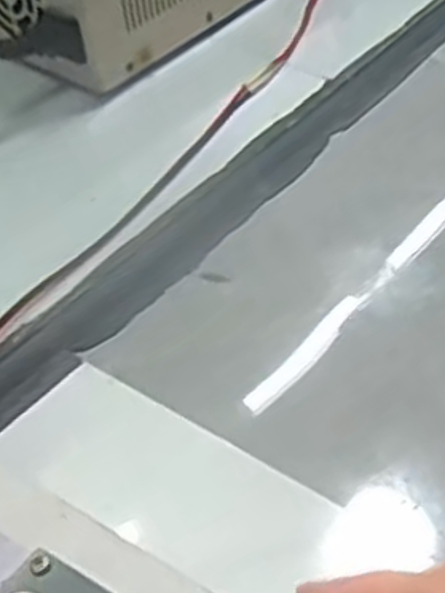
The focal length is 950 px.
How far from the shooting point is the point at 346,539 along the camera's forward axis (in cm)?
40.5

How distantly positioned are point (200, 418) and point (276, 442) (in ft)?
0.14

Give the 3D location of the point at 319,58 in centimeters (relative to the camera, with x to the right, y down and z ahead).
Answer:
(7.2, -17.3, 69.9)

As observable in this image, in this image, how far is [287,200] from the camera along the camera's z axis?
0.58m

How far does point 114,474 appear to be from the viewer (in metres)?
0.45

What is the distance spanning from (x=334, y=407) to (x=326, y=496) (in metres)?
0.05

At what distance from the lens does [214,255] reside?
556mm

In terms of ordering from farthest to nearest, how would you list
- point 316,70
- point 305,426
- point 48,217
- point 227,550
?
1. point 316,70
2. point 48,217
3. point 305,426
4. point 227,550

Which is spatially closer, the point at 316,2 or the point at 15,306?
the point at 15,306

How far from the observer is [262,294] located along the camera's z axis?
0.53m

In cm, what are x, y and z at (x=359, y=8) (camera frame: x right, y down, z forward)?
(10.7, -22.2, 74.2)

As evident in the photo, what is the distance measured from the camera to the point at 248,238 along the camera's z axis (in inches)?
22.19

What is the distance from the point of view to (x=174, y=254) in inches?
22.15

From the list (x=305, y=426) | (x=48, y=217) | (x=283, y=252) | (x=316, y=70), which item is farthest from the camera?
(x=316, y=70)

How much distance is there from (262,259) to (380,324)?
9.9cm

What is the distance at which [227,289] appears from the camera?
0.54 meters

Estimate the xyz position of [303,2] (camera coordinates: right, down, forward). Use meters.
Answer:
(0.065, -0.230, 0.758)

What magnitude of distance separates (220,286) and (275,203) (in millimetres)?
77

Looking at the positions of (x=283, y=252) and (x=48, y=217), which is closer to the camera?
(x=283, y=252)

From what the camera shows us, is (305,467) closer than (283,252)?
Yes

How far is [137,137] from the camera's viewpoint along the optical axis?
0.65 metres

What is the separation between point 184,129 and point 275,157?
0.222ft

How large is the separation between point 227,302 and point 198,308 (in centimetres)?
1.6
